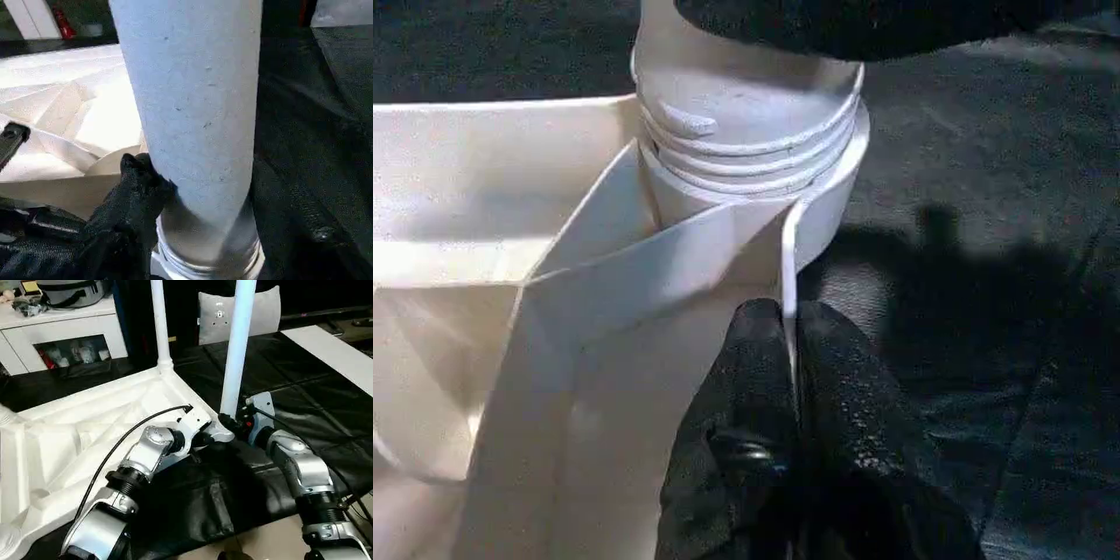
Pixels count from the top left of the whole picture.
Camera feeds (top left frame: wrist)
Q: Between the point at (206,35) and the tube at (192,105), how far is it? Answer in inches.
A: around 0.8 in
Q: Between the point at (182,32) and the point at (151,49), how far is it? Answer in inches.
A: around 0.4 in
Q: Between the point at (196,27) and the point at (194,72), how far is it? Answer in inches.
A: around 0.4 in
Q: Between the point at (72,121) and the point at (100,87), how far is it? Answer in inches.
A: around 3.8 in
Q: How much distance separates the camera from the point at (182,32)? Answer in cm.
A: around 5.8 cm
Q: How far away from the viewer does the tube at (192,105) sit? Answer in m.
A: around 0.067 m
